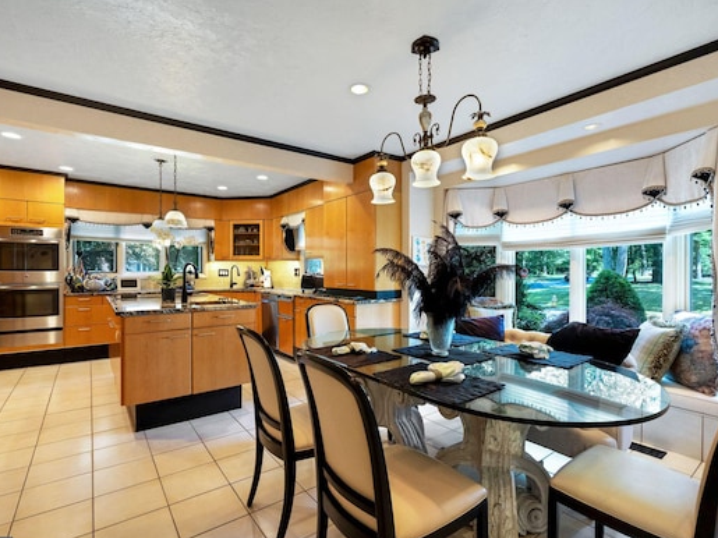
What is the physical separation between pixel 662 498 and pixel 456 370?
81 centimetres

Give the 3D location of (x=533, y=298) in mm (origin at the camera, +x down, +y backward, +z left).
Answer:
(329, -4016, -1898)

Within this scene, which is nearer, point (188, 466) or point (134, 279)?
point (188, 466)

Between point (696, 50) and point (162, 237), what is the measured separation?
4.79 meters

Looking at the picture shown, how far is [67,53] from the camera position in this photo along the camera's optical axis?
230 cm

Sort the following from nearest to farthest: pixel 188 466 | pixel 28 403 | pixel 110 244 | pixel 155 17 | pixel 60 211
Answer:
1. pixel 155 17
2. pixel 188 466
3. pixel 28 403
4. pixel 60 211
5. pixel 110 244

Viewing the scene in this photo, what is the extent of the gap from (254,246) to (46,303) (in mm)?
2994

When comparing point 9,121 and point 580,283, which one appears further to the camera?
point 580,283

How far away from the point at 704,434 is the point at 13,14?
4719mm

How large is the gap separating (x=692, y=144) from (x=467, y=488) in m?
2.83

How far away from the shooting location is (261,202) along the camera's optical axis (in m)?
6.61

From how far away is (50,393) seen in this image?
148 inches

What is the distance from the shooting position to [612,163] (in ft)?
10.6

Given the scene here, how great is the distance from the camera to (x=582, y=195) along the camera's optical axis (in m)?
3.42

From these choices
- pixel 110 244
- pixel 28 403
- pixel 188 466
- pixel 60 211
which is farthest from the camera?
pixel 110 244

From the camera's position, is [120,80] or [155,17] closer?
[155,17]

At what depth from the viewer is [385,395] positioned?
2285 mm

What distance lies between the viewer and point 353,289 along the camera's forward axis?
4.54 metres

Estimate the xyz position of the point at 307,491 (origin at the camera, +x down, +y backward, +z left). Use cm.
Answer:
(128, -212, 30)

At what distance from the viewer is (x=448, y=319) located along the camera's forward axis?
6.82 feet

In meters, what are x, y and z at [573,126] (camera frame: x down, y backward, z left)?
(-1.10, -2.85, -1.65)

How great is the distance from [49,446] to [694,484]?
3.68m

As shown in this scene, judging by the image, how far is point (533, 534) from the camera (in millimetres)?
1775
